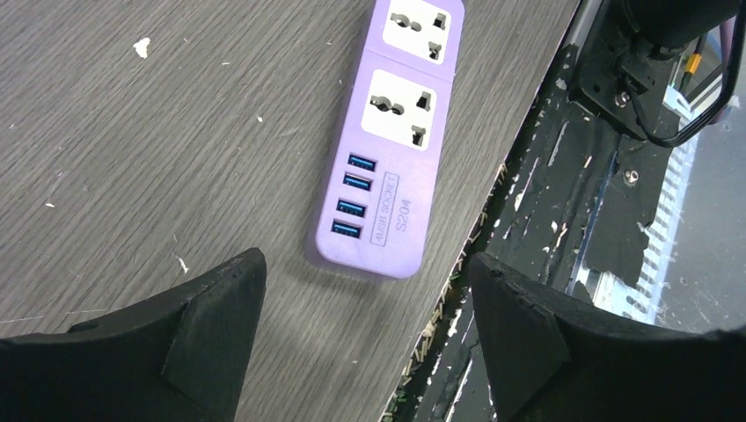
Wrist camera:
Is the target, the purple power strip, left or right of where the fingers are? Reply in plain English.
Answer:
From what I can see, right.
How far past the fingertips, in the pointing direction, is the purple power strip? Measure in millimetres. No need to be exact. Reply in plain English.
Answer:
52 mm from the fingertips.
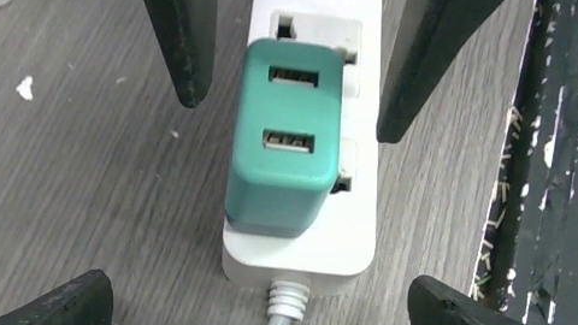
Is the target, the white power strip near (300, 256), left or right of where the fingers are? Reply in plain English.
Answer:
From what I can see, right.
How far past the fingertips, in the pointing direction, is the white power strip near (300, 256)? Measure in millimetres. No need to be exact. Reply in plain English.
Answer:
13 mm from the fingertips.
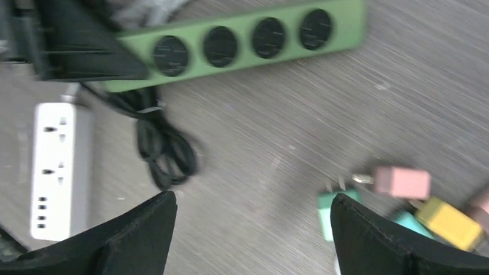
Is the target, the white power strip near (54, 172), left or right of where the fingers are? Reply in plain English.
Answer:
From what I can see, left.
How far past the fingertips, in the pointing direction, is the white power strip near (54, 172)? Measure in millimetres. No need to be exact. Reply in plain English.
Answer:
138 mm from the fingertips.
